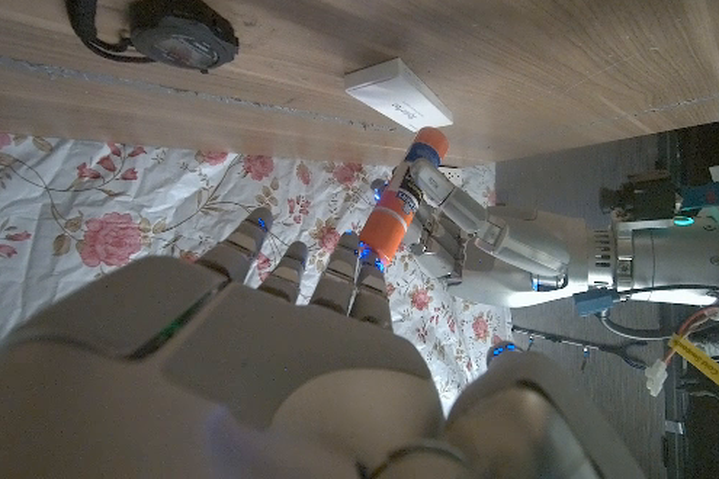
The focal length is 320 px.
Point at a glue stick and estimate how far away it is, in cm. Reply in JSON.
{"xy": [388, 224], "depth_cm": 22.3}
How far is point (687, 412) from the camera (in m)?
1.526
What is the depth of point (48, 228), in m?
0.463
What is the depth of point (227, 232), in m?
0.607
